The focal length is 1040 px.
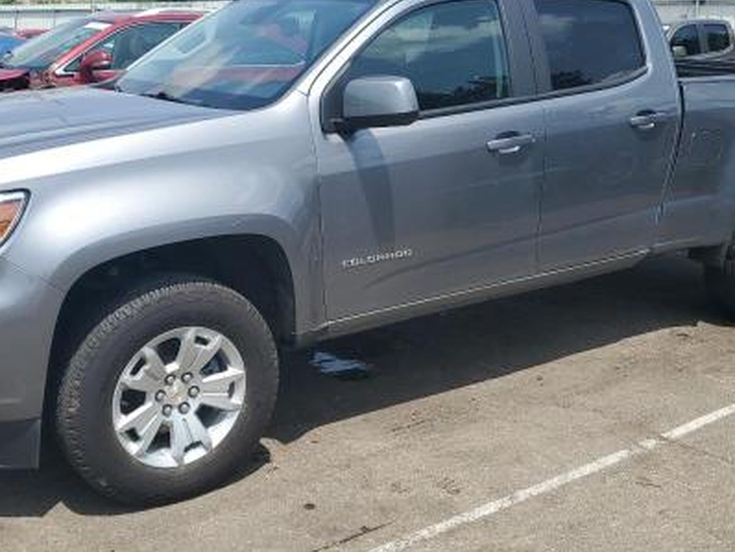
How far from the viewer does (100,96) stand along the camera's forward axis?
4.52 meters

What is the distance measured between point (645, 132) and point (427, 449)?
6.56ft

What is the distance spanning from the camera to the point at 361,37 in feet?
14.0

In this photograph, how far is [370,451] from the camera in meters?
4.34

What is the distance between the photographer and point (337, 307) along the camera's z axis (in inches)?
165

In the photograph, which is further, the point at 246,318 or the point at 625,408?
the point at 625,408

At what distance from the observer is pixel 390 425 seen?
462cm

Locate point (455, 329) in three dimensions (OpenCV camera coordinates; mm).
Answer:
(500, 305, 5985)

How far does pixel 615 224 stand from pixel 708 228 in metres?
0.81

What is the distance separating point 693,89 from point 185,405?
10.7ft

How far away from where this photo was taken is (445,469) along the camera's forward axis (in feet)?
13.7

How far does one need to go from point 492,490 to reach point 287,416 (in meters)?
1.10

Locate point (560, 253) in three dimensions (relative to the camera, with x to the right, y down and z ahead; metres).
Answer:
(0.91, -0.11, 4.98)

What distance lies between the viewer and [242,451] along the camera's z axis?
13.0 feet

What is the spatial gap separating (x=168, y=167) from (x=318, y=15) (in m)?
1.27

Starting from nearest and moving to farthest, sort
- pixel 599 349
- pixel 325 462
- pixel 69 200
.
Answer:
pixel 69 200 < pixel 325 462 < pixel 599 349

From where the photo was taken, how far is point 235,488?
13.1ft

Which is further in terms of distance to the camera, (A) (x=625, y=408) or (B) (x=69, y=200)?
(A) (x=625, y=408)

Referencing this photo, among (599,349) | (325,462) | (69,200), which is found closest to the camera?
(69,200)

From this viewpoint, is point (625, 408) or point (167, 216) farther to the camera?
point (625, 408)

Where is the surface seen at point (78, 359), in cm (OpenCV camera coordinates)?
(-98, 28, 350)

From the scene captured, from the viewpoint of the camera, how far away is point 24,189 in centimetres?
339

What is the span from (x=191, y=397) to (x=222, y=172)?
0.84 m
